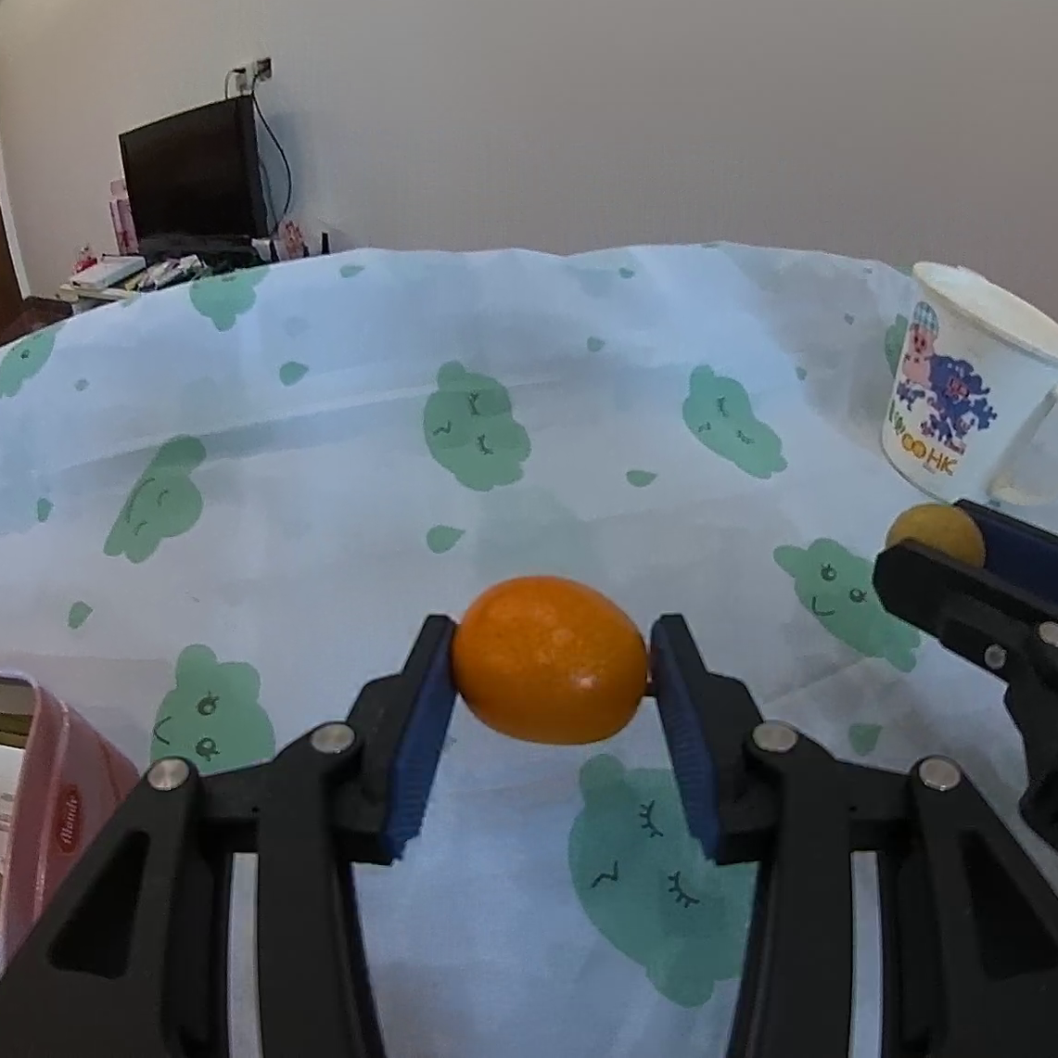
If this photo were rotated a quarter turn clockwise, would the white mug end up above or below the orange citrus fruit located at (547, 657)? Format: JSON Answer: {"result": "below"}
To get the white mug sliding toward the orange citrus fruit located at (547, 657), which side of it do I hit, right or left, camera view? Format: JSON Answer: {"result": "right"}
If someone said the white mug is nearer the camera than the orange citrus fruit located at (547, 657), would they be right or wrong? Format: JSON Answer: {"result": "wrong"}
